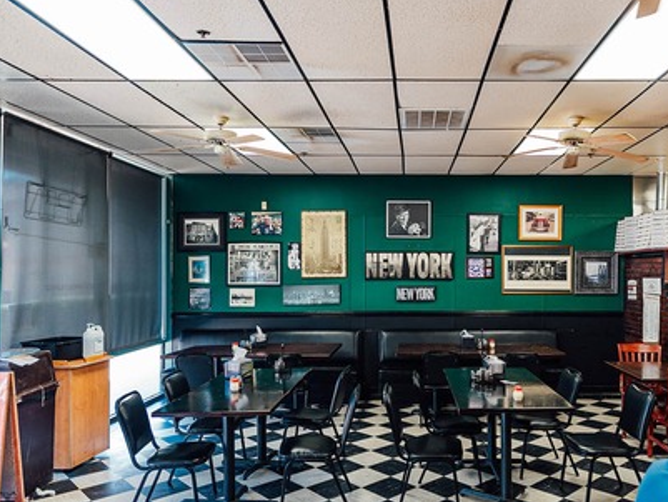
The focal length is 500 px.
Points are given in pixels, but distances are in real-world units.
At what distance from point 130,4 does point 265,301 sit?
521cm

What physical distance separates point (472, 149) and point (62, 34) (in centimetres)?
397

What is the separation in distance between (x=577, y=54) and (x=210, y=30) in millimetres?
2284

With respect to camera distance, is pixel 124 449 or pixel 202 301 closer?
pixel 124 449

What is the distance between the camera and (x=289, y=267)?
7698 millimetres

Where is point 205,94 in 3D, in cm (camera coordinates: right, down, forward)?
(-97, -126, 435)

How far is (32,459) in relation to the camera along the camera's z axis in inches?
174

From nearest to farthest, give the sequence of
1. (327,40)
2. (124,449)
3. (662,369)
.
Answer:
(327,40), (662,369), (124,449)

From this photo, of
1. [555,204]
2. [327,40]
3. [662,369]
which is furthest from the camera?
[555,204]

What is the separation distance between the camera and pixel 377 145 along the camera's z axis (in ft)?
18.9

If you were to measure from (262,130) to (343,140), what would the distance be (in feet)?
2.83

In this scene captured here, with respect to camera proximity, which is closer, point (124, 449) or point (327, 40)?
point (327, 40)

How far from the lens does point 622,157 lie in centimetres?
521

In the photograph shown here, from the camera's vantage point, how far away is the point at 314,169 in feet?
23.6

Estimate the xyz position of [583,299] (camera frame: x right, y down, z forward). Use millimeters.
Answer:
(3754, 715, 6931)

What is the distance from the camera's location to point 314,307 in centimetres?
763

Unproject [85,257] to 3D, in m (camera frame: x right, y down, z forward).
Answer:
(-2.68, 0.08, 6.23)

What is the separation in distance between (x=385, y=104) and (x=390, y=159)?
2.15 m

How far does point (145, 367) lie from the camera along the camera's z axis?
7661 mm

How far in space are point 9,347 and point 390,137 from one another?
4.06 m

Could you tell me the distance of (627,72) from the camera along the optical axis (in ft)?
10.8

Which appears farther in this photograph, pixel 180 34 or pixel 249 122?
pixel 249 122

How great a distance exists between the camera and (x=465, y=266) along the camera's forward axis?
7278 millimetres
